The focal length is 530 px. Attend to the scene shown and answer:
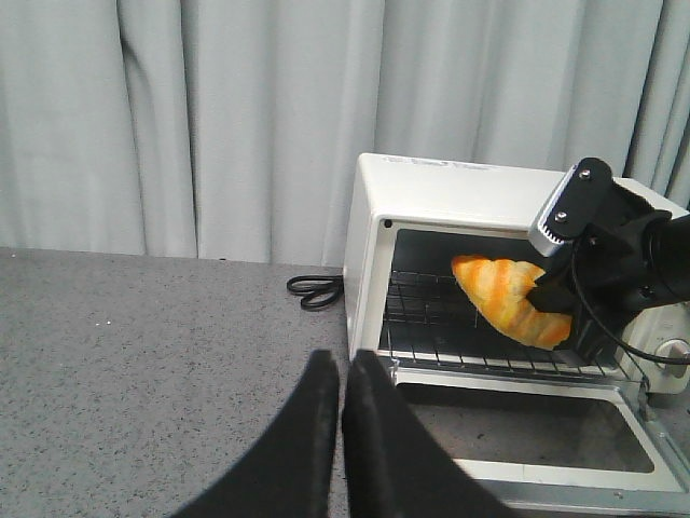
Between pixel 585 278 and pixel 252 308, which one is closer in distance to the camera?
pixel 585 278

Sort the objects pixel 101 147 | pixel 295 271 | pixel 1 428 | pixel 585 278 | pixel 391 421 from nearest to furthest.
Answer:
pixel 391 421 → pixel 585 278 → pixel 1 428 → pixel 101 147 → pixel 295 271

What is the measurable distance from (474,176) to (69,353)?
47.7cm

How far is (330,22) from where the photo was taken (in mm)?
665

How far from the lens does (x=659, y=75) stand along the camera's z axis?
728 millimetres

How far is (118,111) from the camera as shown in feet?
2.240

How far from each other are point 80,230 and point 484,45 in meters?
0.612

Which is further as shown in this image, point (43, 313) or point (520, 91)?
point (520, 91)

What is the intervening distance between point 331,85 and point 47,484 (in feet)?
1.728

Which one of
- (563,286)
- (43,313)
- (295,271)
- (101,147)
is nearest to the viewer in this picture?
(563,286)

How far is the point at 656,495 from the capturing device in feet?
1.410

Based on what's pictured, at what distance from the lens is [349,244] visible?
0.641 m

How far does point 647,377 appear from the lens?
1.789ft

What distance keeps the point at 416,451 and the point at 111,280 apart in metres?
0.700

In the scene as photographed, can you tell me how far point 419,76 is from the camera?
71.0 cm

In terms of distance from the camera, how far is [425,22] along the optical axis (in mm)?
685

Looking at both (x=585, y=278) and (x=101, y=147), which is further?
(x=101, y=147)

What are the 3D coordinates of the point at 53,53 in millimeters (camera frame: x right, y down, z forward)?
(-359, -223, 654)

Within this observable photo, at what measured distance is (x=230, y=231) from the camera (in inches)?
29.97

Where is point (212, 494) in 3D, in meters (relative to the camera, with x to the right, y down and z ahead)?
(-0.015, 0.029, 0.060)

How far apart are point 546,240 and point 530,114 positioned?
16.39 inches

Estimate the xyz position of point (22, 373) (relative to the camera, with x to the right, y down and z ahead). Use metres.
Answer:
(-0.317, 0.136, 0.521)

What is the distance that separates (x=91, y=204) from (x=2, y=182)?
0.120 metres
